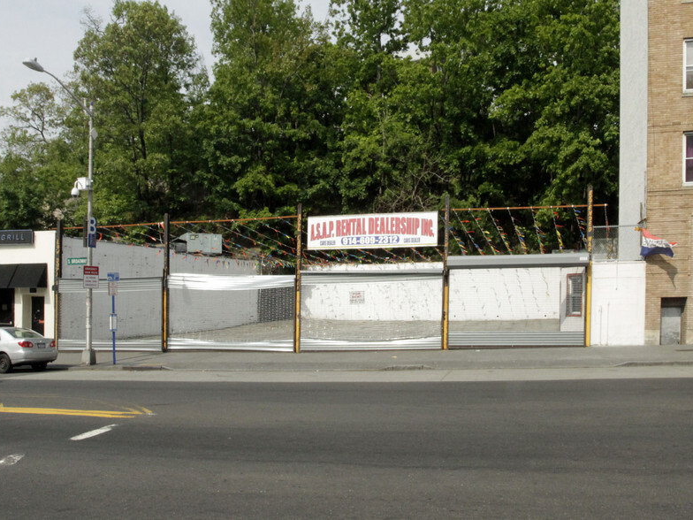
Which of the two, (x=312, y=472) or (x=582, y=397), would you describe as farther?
(x=582, y=397)

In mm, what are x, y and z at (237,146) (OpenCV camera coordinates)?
(-7310, -7602, 42305)

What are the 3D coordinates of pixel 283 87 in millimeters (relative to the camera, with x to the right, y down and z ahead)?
(-4221, -11532, 42210)

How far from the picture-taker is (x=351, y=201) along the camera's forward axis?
4222 cm

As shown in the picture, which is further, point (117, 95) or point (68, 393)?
point (117, 95)

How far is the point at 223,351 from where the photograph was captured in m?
22.4

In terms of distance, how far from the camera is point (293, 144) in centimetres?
4406

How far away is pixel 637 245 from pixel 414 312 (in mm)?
8204

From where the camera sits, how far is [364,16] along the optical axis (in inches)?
1744

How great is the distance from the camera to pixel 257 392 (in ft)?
43.2

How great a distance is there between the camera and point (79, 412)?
432 inches

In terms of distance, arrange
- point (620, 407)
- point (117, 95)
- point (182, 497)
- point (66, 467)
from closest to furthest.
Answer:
point (182, 497) → point (66, 467) → point (620, 407) → point (117, 95)

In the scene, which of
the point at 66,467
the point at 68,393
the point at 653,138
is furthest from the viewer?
the point at 653,138

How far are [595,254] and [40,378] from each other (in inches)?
676

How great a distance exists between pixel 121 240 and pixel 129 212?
264 centimetres

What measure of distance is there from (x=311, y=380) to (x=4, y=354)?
34.2ft

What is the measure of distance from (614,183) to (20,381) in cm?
3036

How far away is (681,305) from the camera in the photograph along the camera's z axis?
20372mm

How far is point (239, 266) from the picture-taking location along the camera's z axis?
3494cm

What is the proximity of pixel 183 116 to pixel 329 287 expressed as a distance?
92.2 feet

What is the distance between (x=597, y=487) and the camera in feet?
20.6

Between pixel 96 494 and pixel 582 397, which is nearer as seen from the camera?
pixel 96 494

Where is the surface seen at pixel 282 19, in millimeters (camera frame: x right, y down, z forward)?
(-4552, -17034, 44895)
